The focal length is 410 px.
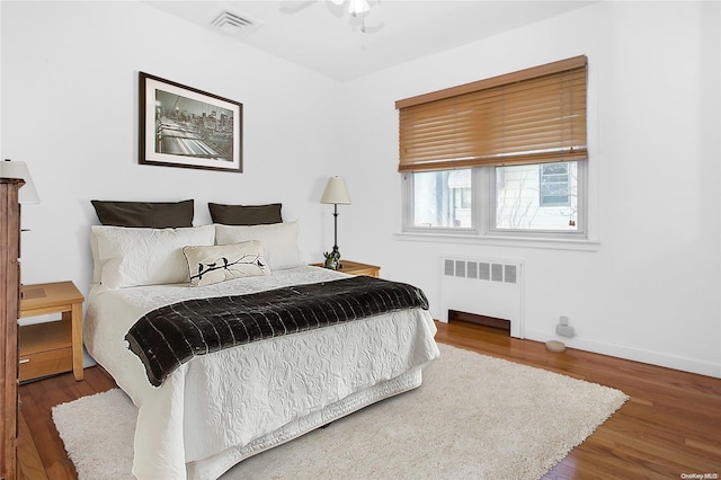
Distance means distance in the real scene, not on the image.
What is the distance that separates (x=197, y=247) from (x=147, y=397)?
4.38ft

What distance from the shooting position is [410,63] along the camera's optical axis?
159 inches

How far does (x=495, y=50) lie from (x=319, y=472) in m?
3.40

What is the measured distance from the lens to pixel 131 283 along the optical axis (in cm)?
246

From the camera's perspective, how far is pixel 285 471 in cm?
162

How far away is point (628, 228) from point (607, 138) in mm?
659

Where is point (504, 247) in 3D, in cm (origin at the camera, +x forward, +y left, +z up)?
(348, -123, -6)

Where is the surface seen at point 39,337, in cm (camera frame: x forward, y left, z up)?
(247, 196, -59)

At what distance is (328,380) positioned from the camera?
1.87m

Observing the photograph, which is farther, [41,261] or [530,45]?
[530,45]

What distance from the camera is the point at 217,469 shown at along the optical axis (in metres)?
1.54

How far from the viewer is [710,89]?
251 centimetres

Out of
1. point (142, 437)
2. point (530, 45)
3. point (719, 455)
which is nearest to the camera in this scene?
point (142, 437)

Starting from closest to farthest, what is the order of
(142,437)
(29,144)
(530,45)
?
(142,437)
(29,144)
(530,45)

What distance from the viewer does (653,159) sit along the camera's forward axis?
8.91 feet

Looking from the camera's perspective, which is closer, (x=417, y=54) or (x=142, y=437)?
(x=142, y=437)

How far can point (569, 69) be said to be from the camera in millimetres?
3029

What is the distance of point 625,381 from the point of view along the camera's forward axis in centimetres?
249

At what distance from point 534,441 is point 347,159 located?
3.47 meters

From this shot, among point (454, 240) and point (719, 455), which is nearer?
point (719, 455)

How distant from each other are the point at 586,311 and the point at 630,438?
1342 mm

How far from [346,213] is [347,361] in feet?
9.26

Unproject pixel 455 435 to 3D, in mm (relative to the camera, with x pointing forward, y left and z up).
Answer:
(1872, -440, -903)
